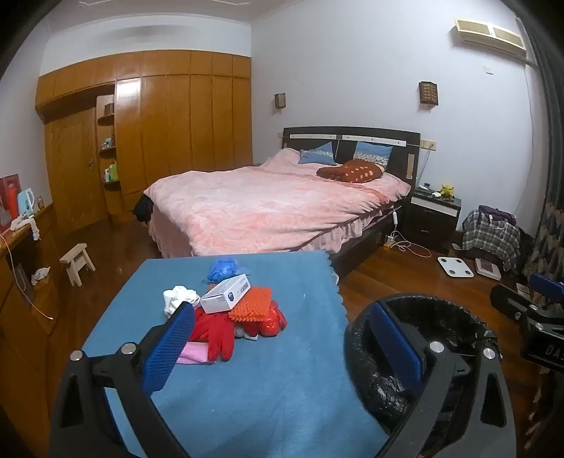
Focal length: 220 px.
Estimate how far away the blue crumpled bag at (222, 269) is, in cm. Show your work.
Real span ~ 8.6 cm
Edges: (207, 276), (237, 263)
Span in the image = sqrt((237 - 207)**2 + (276 - 263)**2) = 33 px
Distance from the camera = focal length * real span / span in the image = 220 * 8.6 / 33 = 57.3 cm
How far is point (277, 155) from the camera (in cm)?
267.2
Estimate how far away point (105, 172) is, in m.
2.183
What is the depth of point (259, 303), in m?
0.384
